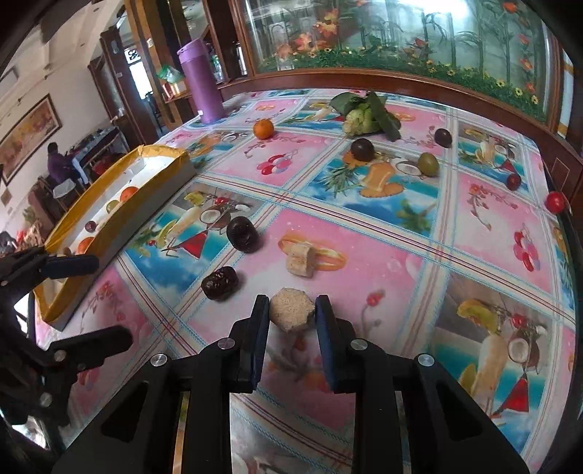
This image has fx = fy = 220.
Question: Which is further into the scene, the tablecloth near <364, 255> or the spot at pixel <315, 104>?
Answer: The spot at pixel <315, 104>

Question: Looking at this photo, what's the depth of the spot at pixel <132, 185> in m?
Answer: 0.311 metres

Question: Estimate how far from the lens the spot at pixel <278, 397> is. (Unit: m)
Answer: 0.102 metres

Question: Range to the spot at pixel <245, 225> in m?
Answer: 0.160 metres

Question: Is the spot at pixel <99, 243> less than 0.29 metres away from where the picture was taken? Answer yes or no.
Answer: Yes

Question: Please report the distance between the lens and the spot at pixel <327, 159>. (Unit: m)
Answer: 0.240 metres

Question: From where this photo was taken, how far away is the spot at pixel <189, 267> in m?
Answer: 0.173 metres

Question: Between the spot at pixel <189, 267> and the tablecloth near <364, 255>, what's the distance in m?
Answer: 0.138 metres

